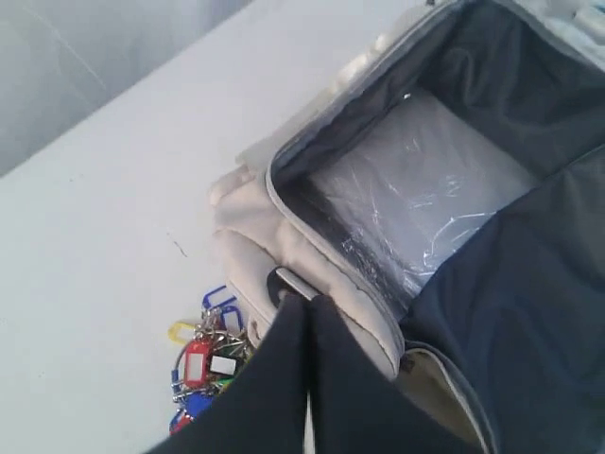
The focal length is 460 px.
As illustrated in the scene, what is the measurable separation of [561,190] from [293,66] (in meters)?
0.403

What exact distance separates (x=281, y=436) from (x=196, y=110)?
651mm

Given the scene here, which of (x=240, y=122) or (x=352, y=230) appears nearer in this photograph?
(x=352, y=230)

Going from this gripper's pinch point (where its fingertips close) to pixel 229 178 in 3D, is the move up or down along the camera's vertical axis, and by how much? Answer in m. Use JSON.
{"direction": "up", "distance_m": 0.058}

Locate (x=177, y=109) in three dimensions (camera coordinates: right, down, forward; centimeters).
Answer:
(-18.0, -14.1, 68.0)

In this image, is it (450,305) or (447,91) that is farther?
(447,91)

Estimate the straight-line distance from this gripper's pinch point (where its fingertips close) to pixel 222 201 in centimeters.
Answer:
31.1

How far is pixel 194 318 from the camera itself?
0.534 meters

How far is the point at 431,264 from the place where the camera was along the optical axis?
1.506ft

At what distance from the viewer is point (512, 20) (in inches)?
17.21

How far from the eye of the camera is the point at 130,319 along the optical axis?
0.545 metres

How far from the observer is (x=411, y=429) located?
64 millimetres

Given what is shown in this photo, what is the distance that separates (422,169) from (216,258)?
0.858ft

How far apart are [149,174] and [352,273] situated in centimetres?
37.9

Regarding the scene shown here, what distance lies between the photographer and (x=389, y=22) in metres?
0.693

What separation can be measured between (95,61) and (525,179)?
57.5cm

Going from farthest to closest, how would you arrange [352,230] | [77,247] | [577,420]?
[77,247]
[352,230]
[577,420]

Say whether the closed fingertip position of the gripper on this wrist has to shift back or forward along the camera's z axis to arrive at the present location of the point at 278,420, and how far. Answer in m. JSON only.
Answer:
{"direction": "back", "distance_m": 0.053}

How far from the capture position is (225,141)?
2.105 ft

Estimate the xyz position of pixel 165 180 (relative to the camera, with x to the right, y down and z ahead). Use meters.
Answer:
(-0.182, -0.035, 0.627)

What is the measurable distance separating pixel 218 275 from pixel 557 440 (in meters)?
0.367

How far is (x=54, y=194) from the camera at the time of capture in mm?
644

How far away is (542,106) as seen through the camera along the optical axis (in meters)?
0.444

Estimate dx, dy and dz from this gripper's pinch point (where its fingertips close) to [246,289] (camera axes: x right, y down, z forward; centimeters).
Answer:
(-4.5, 3.5, 25.0)

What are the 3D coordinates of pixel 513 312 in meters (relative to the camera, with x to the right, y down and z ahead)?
(0.186, 0.093, 0.411)

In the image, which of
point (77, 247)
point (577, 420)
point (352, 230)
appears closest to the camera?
point (577, 420)

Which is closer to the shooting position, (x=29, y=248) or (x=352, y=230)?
(x=352, y=230)
